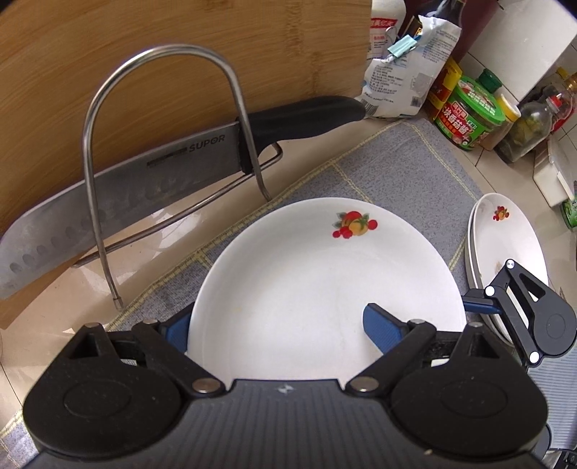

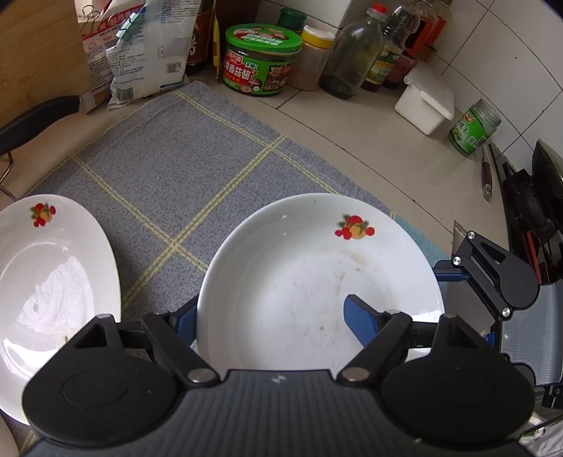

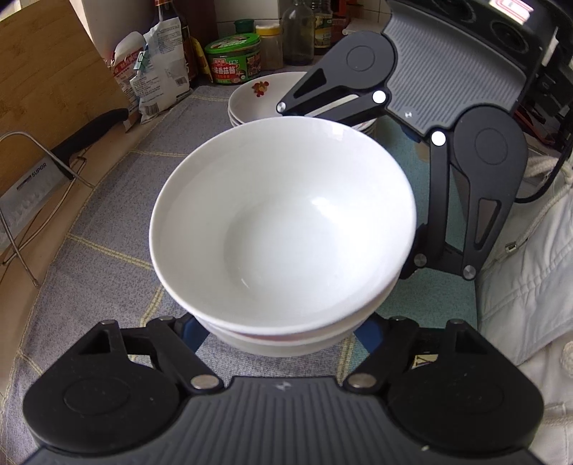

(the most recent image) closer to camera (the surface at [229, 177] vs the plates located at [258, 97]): the surface at [229, 177]
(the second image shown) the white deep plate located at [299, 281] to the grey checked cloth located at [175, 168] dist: 15.7 centimetres
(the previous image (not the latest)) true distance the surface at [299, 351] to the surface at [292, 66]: 35.4 centimetres
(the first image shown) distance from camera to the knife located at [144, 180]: 11.9 centimetres
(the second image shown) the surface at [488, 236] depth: 33.3 centimetres
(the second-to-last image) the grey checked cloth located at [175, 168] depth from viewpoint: 22.8 centimetres
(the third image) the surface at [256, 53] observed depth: 38.8 centimetres
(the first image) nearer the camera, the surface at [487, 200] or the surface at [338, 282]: the surface at [338, 282]
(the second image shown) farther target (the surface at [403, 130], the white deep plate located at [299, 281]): the surface at [403, 130]
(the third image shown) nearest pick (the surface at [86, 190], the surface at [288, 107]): the surface at [288, 107]
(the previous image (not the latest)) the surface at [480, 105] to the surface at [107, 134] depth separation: 12.6 centimetres
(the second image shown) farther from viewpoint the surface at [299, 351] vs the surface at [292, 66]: the surface at [292, 66]
